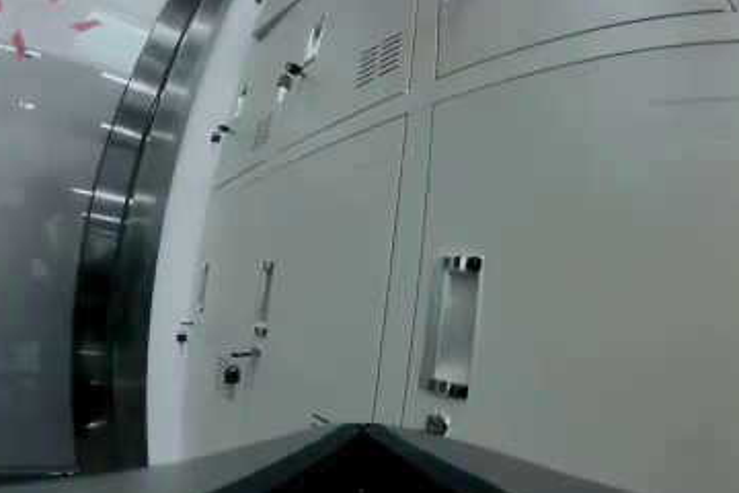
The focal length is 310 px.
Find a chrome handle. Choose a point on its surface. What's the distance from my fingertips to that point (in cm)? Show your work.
Where the fingertips would meet: pixel (351, 431), depth ≈ 10.7 cm
Chrome handle: pixel (462, 272), depth ≈ 22.2 cm
Ahead = object depth − fingertip depth = 22.2 − 10.7 = 11.5 cm
Right of the fingertips ≈ 7.4 cm
Down from the fingertips ≈ -6.3 cm
Total distance = √(ahead² + right² + down²) = √(11.5² + 7.4² + (-6.3)²) = 15.1 cm
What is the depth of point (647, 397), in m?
0.132
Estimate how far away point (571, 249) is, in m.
0.172
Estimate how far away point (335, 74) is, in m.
0.381
